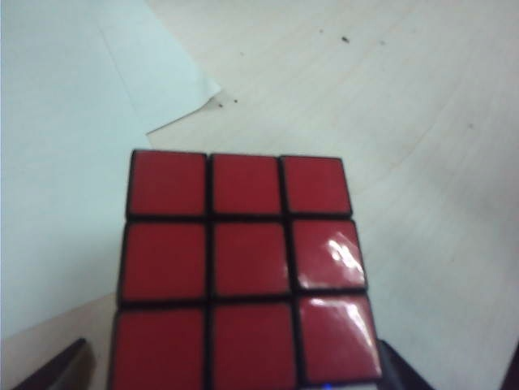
Q1. How close are the fingertips to the cube, distance-wise?
A1. 2.4 centimeters

